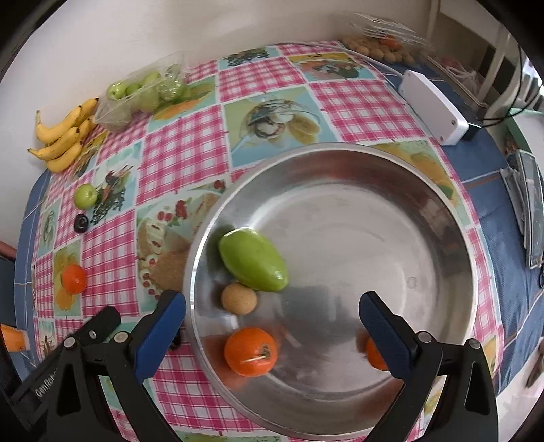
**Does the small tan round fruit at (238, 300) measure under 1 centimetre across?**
No.

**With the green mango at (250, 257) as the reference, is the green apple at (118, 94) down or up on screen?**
Up.

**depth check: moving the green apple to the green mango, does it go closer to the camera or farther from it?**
Closer.

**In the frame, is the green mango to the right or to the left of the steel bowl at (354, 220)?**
Left.

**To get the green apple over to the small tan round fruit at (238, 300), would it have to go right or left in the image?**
Right.

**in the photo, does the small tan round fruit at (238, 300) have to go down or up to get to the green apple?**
Up.

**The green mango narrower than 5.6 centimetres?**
Yes.

